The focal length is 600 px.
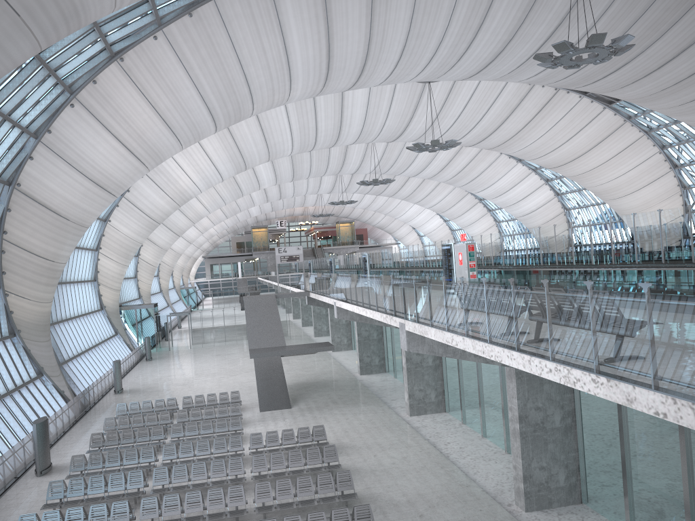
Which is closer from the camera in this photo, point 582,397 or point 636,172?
point 582,397

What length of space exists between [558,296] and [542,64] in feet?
70.0

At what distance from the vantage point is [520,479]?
49.7 feet

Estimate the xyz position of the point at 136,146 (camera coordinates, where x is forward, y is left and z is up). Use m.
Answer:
(27.99, 9.80, 5.29)

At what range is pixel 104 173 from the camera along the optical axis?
2788 centimetres

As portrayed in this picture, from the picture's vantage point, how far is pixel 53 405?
27.9 metres

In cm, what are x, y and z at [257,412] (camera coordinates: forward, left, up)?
(2701, 404, -684)

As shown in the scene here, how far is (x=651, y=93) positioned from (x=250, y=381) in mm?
29858

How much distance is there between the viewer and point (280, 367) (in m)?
31.0

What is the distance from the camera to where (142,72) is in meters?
24.9

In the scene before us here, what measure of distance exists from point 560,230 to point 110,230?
3469cm

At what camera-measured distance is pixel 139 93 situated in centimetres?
2563

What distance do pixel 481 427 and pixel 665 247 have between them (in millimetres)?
9793

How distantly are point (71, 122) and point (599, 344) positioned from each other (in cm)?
2393

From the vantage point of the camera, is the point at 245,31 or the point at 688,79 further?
the point at 688,79

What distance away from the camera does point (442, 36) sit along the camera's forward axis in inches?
1175

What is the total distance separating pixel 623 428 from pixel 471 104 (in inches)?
1480

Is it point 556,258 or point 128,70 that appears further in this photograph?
point 128,70

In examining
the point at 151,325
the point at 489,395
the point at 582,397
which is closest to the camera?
the point at 582,397

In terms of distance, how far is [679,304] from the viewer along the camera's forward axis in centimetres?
546

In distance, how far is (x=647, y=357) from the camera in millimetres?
5946

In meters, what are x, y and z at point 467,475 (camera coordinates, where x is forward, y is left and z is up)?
(17.82, -3.55, -6.36)

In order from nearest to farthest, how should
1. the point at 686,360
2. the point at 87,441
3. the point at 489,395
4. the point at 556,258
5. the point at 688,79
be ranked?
the point at 686,360 < the point at 556,258 < the point at 489,395 < the point at 87,441 < the point at 688,79
